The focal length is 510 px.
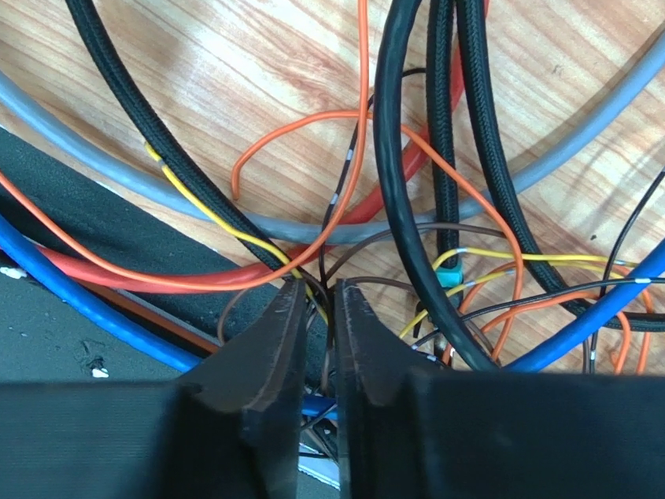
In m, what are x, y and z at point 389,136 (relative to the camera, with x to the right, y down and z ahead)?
(0.013, -0.026, 0.115)

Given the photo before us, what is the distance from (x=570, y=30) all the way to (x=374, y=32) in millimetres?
56

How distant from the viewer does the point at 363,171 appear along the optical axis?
0.499 ft

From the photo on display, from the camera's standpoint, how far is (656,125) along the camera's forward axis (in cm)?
15.4

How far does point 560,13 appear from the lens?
0.141 meters

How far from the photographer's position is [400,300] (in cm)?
16.9

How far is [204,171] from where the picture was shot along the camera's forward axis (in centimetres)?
13.8

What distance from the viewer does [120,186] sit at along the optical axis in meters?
0.151

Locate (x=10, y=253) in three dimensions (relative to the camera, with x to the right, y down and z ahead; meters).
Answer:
(-0.087, 0.001, 0.133)

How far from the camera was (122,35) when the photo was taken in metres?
0.136

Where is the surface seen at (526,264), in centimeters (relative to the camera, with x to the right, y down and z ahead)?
(5.7, 0.4, 15.0)

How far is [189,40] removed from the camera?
13.8 cm

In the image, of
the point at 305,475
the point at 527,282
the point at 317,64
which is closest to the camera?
the point at 317,64

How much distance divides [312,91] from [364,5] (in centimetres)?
2.7

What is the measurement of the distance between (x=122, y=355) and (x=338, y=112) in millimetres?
109

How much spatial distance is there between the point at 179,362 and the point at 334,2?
0.114 metres

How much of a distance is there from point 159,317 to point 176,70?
0.080 meters

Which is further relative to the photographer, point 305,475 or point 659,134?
point 305,475

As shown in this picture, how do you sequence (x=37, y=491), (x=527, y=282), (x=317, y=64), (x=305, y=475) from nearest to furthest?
(x=37, y=491) < (x=317, y=64) < (x=527, y=282) < (x=305, y=475)

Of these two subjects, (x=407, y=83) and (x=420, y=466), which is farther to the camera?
(x=407, y=83)

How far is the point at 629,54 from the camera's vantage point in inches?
5.75

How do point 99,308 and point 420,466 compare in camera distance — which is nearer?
point 420,466

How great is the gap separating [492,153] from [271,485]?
98mm
